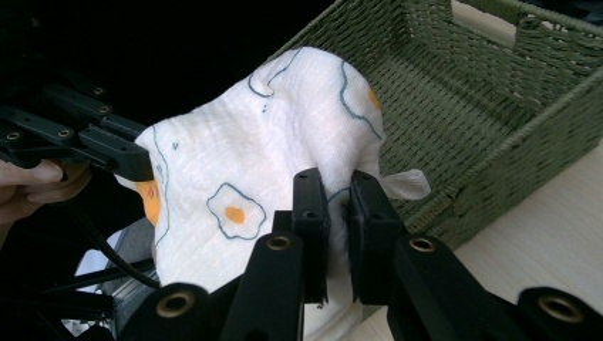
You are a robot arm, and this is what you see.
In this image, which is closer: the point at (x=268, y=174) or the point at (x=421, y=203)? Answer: the point at (x=268, y=174)
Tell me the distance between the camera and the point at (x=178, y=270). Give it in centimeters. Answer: 13.8 cm
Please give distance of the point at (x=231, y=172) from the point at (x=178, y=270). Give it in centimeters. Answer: 5.0 cm
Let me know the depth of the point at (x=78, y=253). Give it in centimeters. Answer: 134.9 cm
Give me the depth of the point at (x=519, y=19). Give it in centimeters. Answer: 25.5 cm
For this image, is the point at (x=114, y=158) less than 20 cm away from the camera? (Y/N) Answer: Y
